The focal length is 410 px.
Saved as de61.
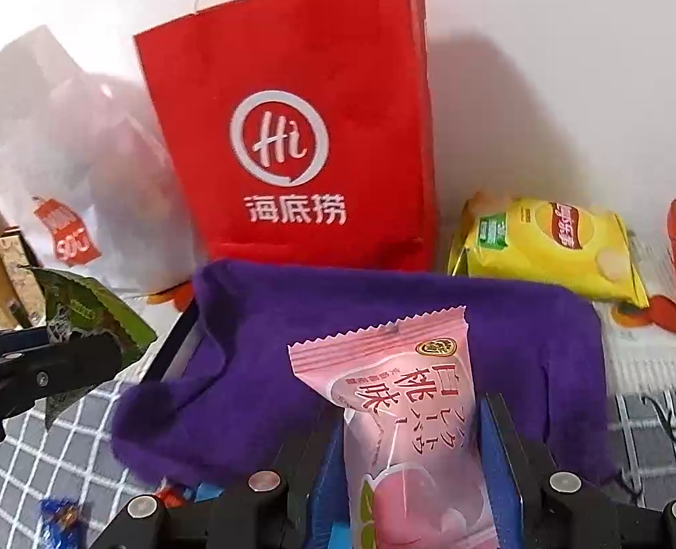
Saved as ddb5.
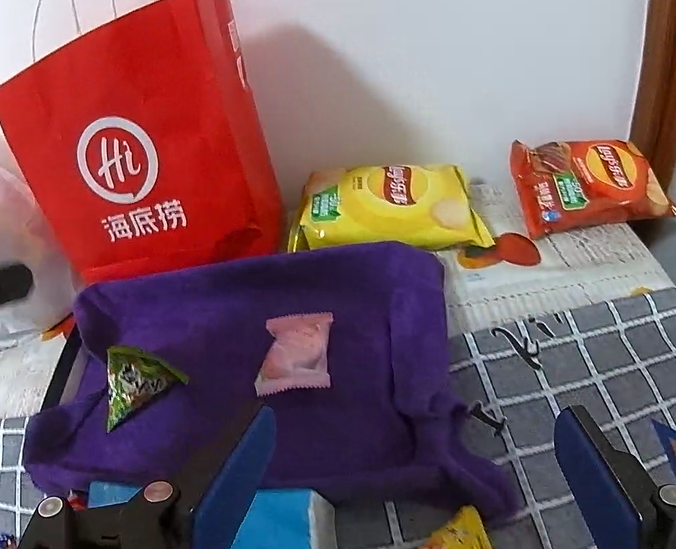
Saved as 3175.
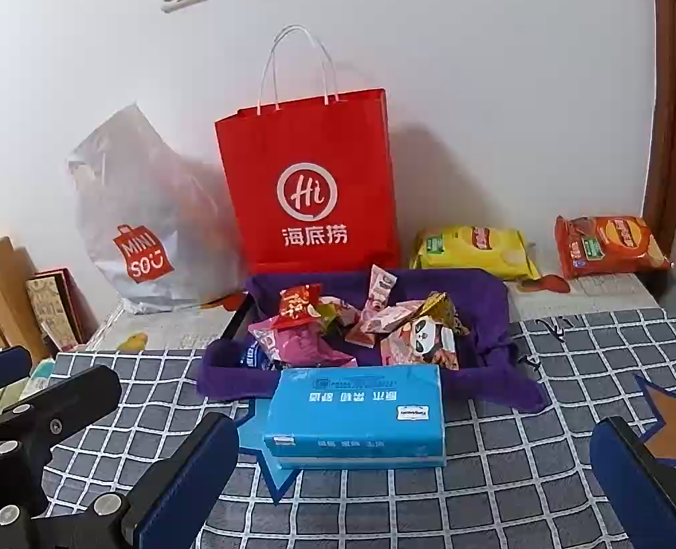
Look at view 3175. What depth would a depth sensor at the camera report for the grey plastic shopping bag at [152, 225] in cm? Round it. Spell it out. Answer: Fifty-six centimetres.
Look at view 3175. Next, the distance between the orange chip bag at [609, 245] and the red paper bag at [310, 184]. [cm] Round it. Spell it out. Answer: Forty-seven centimetres.
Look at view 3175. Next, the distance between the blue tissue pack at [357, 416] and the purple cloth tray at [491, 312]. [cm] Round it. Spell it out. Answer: Twenty-three centimetres.
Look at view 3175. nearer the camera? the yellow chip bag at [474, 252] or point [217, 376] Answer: Point [217, 376].
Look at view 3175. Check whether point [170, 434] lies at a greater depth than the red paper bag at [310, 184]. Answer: No.
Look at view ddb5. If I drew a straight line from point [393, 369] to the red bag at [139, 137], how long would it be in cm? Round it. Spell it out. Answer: Twenty-seven centimetres.
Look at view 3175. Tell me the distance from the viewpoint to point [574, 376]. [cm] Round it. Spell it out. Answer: Thirty-nine centimetres.
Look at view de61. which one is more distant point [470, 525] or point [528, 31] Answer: Point [528, 31].
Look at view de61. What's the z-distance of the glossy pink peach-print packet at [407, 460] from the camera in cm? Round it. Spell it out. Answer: Nine centimetres.
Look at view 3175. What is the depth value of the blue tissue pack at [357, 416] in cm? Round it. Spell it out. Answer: Thirty-three centimetres.
